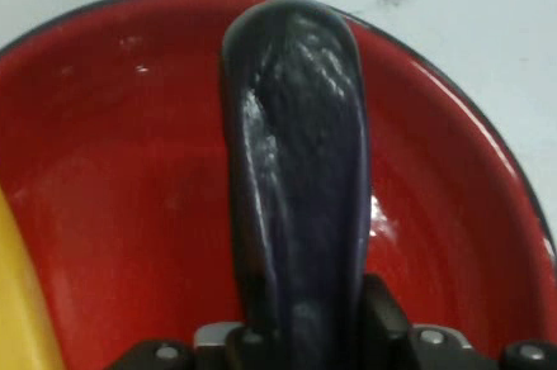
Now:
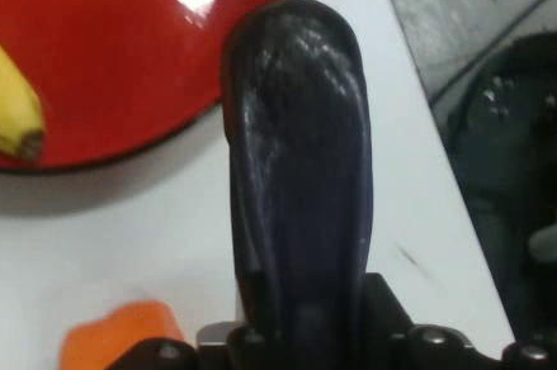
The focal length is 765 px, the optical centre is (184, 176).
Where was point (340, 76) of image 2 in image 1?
moved
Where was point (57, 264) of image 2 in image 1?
out of view
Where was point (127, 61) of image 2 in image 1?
out of view
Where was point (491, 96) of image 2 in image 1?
out of view
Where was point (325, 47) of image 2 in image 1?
moved
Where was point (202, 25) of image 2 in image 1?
out of view
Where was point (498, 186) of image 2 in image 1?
out of view
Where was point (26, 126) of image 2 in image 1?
out of view
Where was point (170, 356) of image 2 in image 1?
on the gripper
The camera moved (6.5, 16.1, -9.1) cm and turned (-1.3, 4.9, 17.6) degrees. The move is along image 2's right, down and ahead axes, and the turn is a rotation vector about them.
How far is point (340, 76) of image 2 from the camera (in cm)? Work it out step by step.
In image 1: it moved, so can't triangulate
Estimated depth: about 17.2 cm
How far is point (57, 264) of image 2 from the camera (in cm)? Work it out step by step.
In image 1: out of view, so can't triangulate
Estimated depth: about 35.9 cm
